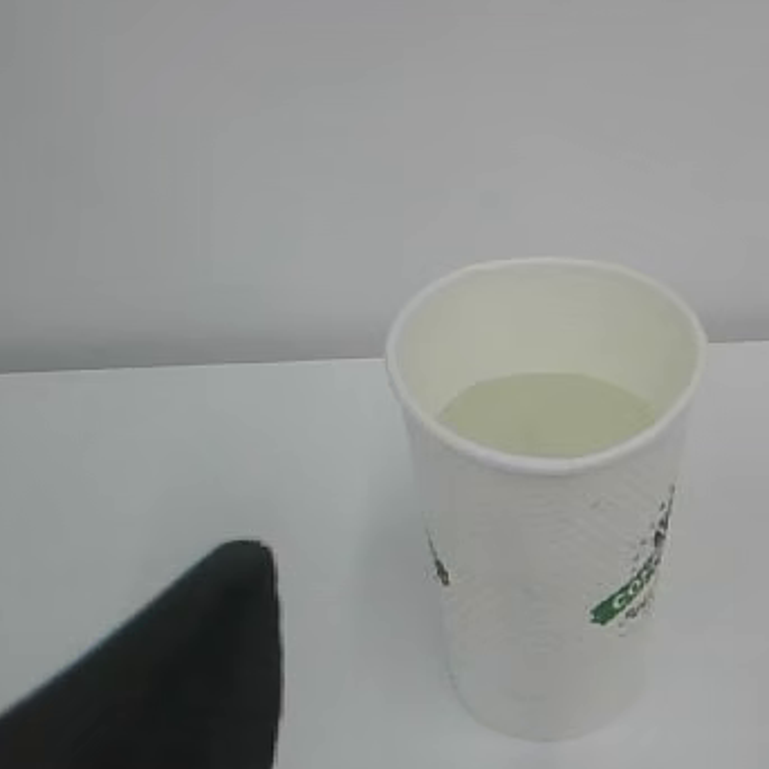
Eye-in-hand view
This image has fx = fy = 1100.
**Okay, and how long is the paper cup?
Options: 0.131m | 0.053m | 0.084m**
0.131m

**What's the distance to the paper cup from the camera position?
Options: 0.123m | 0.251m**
0.251m

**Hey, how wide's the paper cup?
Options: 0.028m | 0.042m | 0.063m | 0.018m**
0.063m

